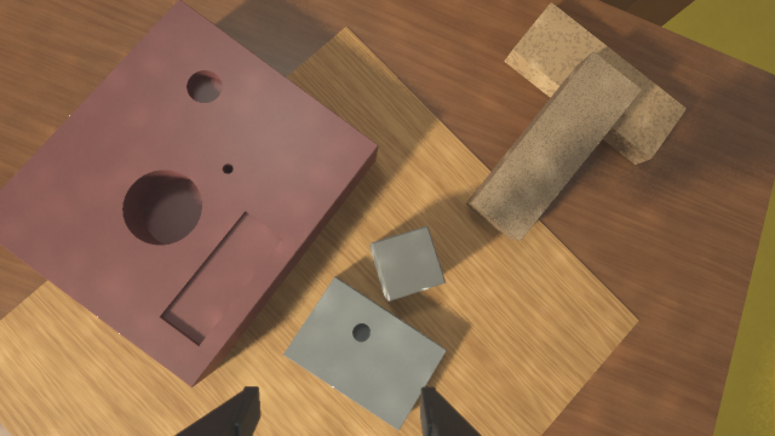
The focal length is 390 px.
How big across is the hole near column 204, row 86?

roughly 2.3 centimeters

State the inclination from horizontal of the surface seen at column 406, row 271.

roughly 0 degrees

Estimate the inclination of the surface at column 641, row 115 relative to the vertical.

roughly 90 degrees

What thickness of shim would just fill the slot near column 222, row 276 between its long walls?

roughly 3.0 centimeters

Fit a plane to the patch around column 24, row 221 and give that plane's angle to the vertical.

roughly 90 degrees

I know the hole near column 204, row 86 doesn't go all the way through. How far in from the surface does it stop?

roughly 1.0 centimeters

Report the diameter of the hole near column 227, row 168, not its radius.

roughly 0.7 centimeters

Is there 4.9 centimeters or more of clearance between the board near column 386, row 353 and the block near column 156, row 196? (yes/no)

no

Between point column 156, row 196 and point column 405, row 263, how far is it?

roughly 17.6 centimeters

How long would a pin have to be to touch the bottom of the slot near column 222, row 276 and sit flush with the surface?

roughly 0.4 centimeters

